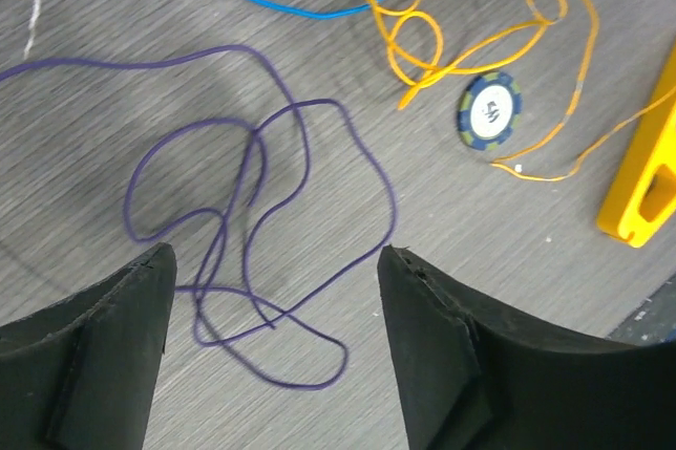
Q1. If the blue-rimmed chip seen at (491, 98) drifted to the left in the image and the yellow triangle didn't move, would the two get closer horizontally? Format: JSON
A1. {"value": "no"}

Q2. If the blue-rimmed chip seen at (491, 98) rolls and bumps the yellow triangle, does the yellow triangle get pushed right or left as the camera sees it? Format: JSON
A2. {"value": "right"}

